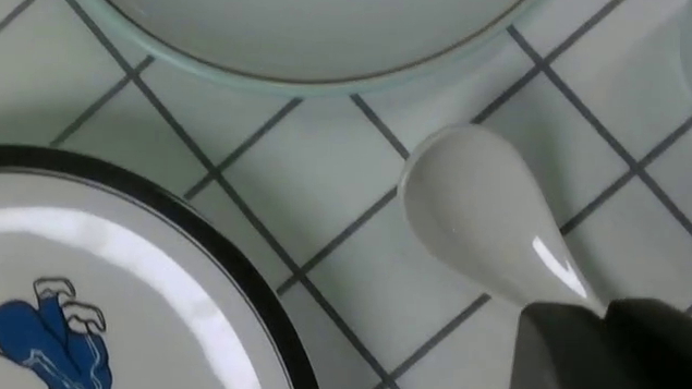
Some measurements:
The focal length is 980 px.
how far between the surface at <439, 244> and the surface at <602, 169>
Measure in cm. The distance separating the surface at <439, 244> and the surface at <602, 169> is roughly 5.5cm.
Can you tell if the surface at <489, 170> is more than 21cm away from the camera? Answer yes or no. yes
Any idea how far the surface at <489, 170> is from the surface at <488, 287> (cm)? The straight-line distance between the surface at <489, 170> and the surface at <488, 287> is 3.5cm.
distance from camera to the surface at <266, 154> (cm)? The distance from the camera to the surface at <266, 154> comes out to 30.0cm.
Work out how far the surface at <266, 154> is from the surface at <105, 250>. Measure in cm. In the real scene, the surface at <266, 154> and the surface at <105, 250> are separated by 5.7cm, point to point.
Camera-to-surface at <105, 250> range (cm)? From the lens, the surface at <105, 250> is about 28.9cm away.
